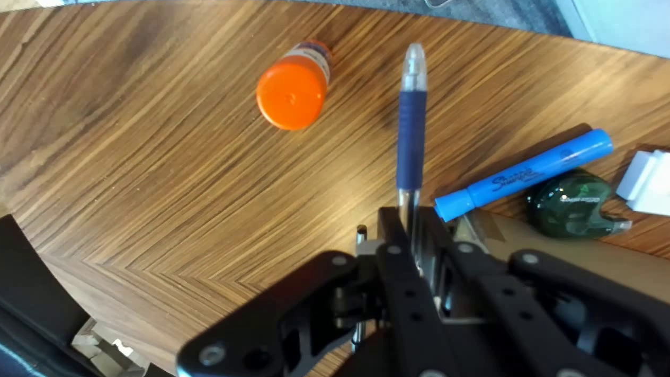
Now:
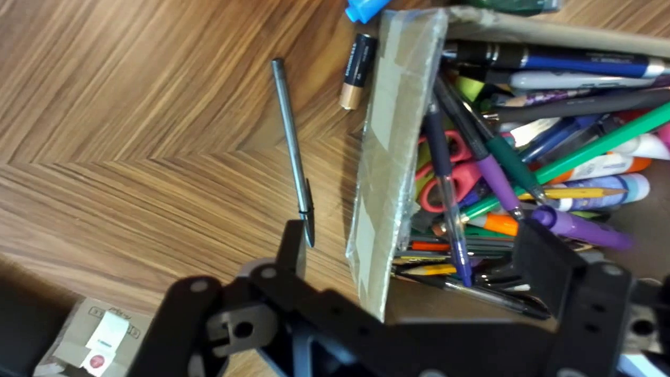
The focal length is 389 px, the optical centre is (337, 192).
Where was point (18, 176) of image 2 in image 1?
[131, 277]
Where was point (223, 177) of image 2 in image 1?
hidden
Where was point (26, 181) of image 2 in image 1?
[136, 282]
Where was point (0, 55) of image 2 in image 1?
[141, 196]
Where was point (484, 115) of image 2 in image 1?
hidden
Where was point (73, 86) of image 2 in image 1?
[191, 224]
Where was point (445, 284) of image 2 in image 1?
out of view
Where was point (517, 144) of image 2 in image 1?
hidden
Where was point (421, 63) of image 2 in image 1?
hidden
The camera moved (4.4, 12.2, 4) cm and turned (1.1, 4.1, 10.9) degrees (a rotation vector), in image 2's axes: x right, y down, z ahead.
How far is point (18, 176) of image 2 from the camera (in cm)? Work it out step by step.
In image 1: (131, 277)
Lens distortion: small
Corrected for the turn = (131, 277) rotated by (-1.1, -4.1, -10.9) degrees = (115, 330)
Disparity in y = 330 - 176 = 154 px
Pixels from centre = 330 - 192 = 138 px
Depth = (focal length × move down - pixels from centre × move ahead) / disparity = (389 × 12.2 - 138 × 4) / 154 = (4745.8 - 552) / 154 = 4193.8 / 154 = 27.2 cm
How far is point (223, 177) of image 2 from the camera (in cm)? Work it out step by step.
In image 1: hidden, so can't triangulate
Estimated depth ≈ 29.0 cm
